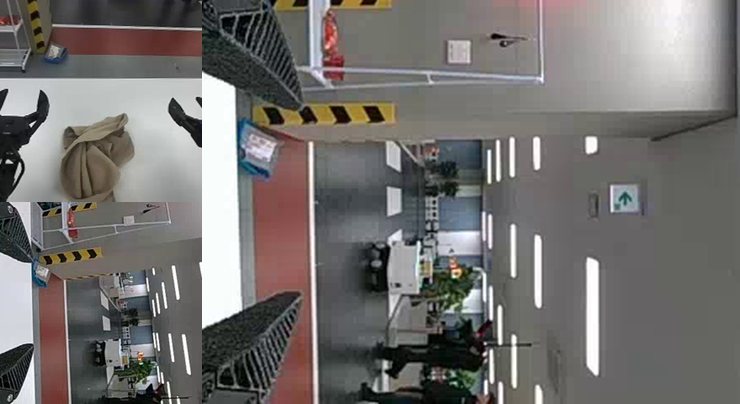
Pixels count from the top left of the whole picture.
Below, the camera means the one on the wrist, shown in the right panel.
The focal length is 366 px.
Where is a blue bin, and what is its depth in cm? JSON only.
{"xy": [258, 150], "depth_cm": 187.6}
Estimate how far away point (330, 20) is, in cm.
179.3
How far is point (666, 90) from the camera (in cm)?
198.2
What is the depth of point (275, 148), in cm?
195.2
